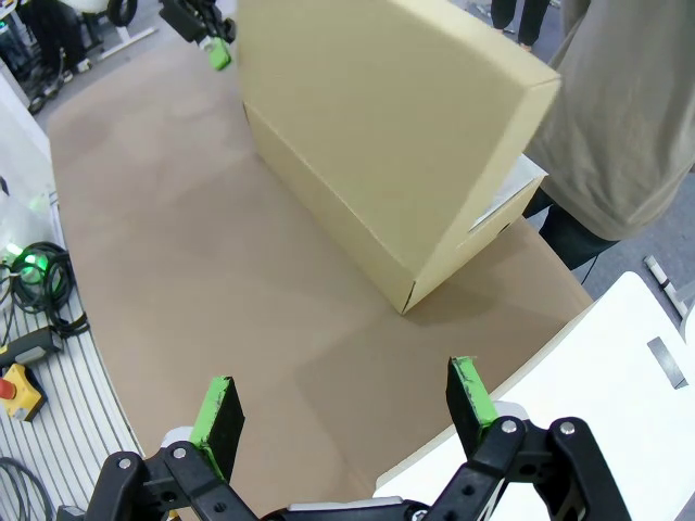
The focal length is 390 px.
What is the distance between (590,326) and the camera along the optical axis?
1.034ft

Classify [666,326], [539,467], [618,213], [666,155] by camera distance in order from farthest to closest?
[618,213] > [666,155] > [666,326] > [539,467]

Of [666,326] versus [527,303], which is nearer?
[666,326]

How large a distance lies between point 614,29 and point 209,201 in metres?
0.619

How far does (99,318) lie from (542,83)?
559 millimetres

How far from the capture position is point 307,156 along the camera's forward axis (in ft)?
1.344

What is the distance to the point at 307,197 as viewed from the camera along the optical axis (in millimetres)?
492

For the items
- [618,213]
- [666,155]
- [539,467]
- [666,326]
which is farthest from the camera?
[618,213]

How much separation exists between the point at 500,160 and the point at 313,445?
348 mm

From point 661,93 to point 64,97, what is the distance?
121.19 inches

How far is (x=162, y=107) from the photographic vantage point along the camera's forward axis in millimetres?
626

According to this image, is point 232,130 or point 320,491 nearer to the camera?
point 320,491

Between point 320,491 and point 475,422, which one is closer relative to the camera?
point 475,422

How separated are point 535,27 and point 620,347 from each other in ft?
8.091

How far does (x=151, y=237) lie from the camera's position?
1.692 ft

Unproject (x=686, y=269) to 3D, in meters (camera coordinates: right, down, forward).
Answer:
(1.631, 0.006, 1.389)

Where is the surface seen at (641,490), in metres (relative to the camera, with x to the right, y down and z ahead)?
(0.340, 0.257, 0.310)

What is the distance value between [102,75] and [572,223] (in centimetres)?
284.5

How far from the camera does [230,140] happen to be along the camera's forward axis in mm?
584

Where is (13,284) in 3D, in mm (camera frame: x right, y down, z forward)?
(-643, 32, 558)

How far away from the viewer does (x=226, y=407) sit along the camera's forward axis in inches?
4.84

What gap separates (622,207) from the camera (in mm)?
553

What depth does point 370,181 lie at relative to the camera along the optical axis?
33.6 cm
